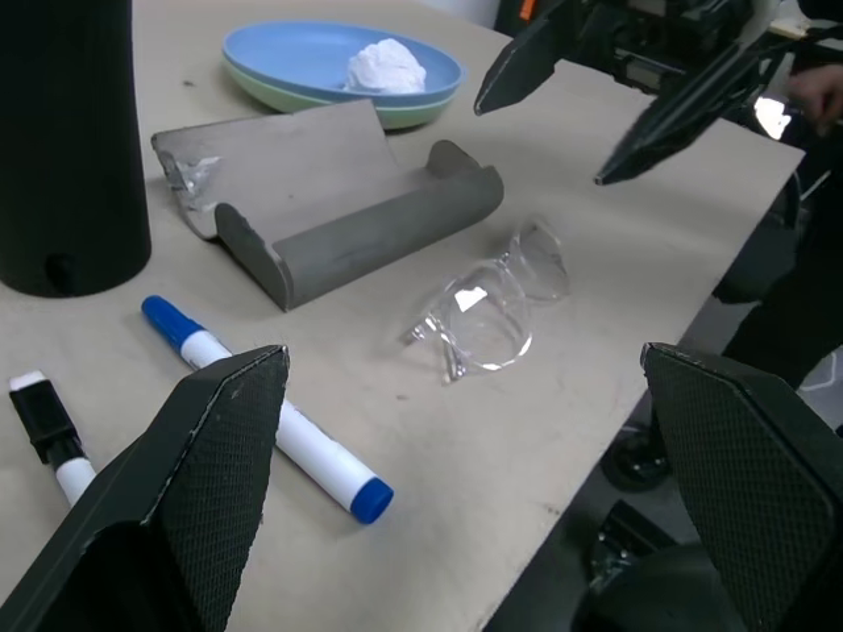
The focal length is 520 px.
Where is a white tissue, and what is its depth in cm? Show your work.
Pixel: (385, 69)
Endpoints: (350, 63), (423, 68)
Size in the image = sqrt((423 - 350)^2 + (68 - 63)^2) = 73 px
True size: about 5.8 cm
Depth = focal length * true size / size in the image = 520 * 5.8 / 73 = 41.3 cm
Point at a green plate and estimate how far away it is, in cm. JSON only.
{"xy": [279, 99], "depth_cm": 32.2}
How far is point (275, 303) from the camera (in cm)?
20.1
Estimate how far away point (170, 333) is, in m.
0.168
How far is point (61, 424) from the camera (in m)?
0.133
